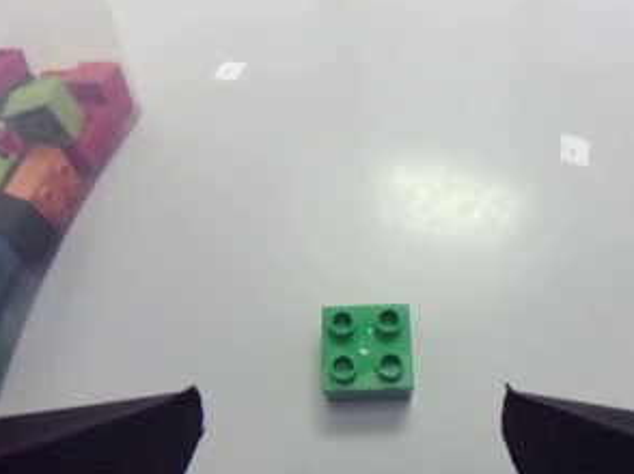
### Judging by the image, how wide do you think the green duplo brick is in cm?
3.1 centimeters.

